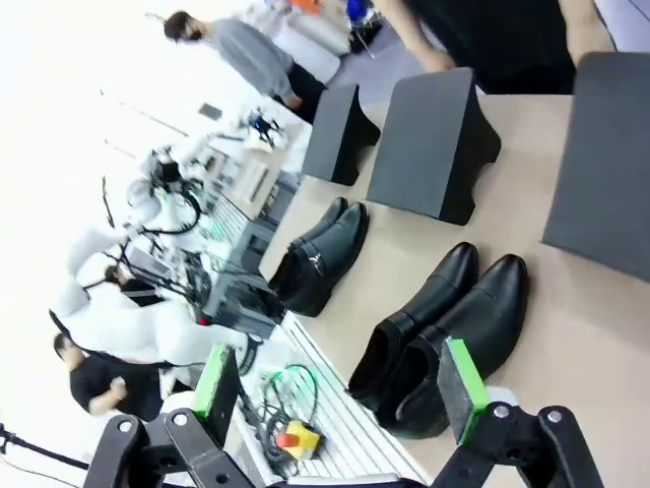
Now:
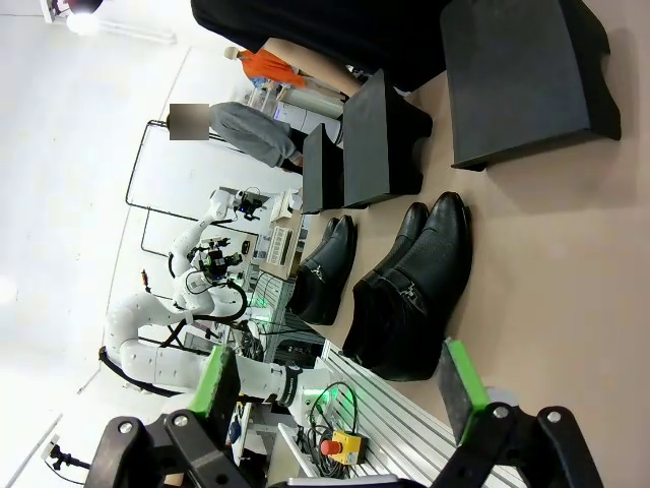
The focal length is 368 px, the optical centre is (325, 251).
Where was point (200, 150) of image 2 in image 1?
[189, 56]
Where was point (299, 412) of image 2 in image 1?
[252, 384]
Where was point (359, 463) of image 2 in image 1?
[311, 458]
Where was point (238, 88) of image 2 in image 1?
[245, 2]
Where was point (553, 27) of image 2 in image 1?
out of view
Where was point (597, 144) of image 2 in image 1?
out of view
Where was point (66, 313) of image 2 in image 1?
[15, 201]
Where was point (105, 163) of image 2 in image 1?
[88, 49]
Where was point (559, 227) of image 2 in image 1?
[624, 355]
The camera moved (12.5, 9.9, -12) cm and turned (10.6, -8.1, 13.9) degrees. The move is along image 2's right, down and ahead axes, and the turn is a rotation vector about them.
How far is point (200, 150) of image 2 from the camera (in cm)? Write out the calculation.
Same point in image 1: (189, 56)
Lens distortion: too large to triangulate
Depth by eye ≈ 440.2 cm
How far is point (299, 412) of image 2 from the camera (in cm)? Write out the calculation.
Same point in image 1: (252, 384)
Lens distortion: too large to triangulate
Depth by eye ≈ 104.5 cm
